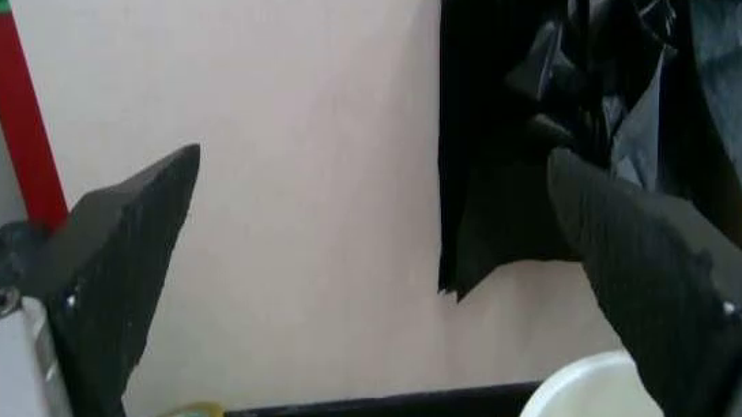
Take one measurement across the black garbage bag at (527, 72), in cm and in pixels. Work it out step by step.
Physical span: about 18.5 cm
Opposite edges: (441, 71), (662, 74)
Span in the image = sqrt((662 - 441)^2 + (74 - 71)^2) = 221 px
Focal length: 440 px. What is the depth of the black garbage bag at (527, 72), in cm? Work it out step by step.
Depth = focal length * physical span / span in the image = 440 * 18.5 / 221 = 36.8 cm
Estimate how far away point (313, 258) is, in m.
0.56
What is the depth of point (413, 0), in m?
0.47
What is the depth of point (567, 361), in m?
0.61
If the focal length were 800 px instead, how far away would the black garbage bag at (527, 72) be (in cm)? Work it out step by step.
Depth = focal length * physical span / span in the image = 800 * 18.5 / 221 = 67.0 cm
